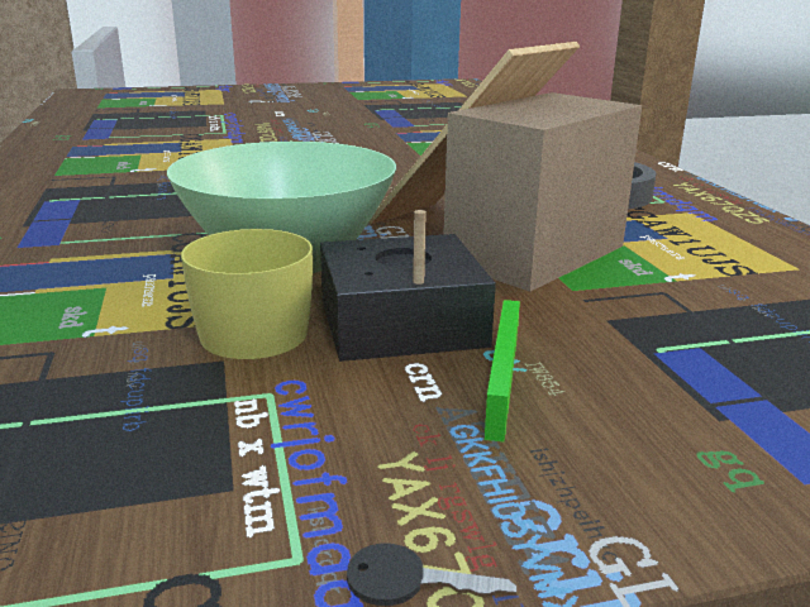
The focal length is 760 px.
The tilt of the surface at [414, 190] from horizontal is 48 deg.
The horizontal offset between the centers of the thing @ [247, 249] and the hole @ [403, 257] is 9 cm.
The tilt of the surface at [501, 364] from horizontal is 0 deg.
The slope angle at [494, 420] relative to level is 90 deg.
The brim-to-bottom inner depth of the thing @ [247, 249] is 4 cm.
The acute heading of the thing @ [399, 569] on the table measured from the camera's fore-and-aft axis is 71 deg.
